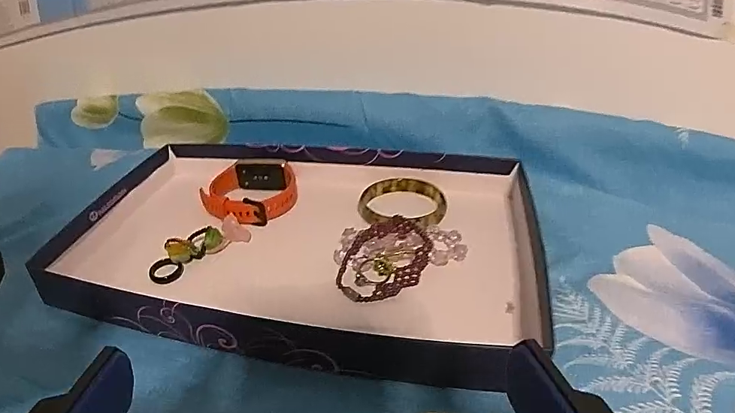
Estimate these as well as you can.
Given a 4 in finger opening, is the orange watch too wide? Reply YES or NO. Answer: NO.
Does the orange watch have to move left or right to be centred horizontally in the picture? Answer: right
